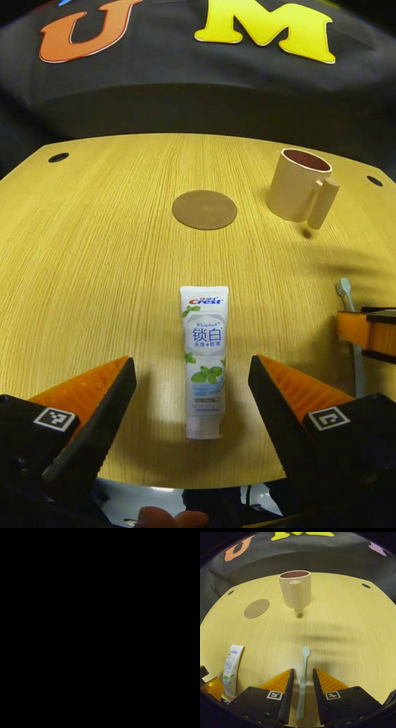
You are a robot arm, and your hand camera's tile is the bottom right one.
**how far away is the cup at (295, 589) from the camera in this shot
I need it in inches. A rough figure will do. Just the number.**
6

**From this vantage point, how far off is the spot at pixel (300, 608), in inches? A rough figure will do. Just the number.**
8

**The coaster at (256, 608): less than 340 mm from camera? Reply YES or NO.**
YES.

